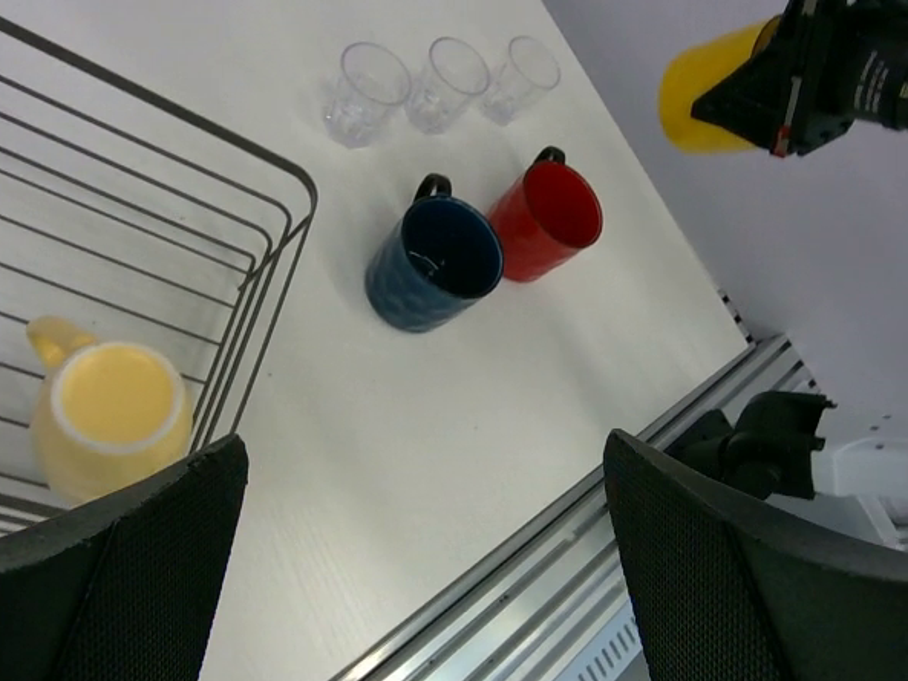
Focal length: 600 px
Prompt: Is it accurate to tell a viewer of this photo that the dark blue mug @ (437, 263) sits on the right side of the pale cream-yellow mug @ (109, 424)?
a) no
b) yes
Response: b

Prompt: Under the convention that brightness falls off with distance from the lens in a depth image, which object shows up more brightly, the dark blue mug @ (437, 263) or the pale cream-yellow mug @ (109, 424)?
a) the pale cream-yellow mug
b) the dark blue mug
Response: a

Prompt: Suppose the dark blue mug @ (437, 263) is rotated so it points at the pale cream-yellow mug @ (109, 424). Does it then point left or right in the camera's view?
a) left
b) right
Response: a

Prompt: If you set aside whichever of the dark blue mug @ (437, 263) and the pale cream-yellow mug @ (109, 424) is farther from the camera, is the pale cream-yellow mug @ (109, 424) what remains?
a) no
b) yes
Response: b

